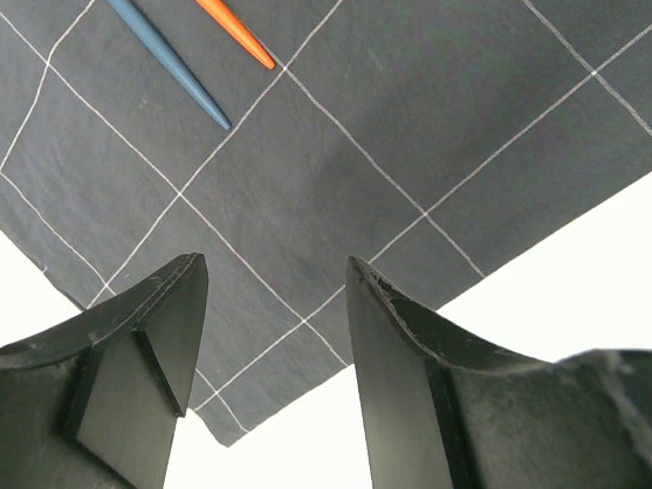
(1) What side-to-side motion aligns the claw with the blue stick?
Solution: I'd say 7.8 cm left.
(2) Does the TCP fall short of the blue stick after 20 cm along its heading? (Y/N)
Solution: N
